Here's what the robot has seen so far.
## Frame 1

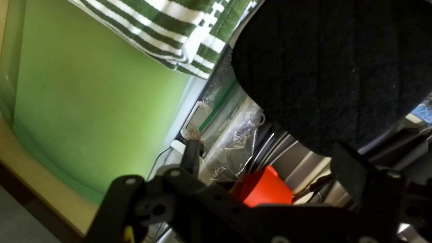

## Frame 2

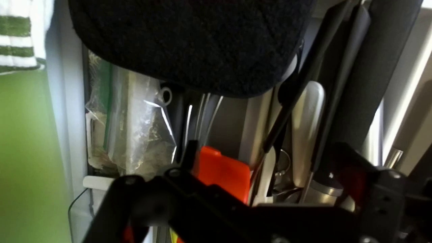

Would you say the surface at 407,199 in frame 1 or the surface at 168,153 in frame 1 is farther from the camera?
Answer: The surface at 168,153 in frame 1
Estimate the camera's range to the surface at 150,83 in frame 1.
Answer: 33.3 centimetres
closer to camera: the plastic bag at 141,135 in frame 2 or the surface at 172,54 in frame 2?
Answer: The surface at 172,54 in frame 2
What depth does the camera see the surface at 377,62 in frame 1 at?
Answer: 21.4 centimetres
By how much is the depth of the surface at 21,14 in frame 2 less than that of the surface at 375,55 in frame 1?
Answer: 6.6 centimetres
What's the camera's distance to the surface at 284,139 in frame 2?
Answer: 23.6 centimetres
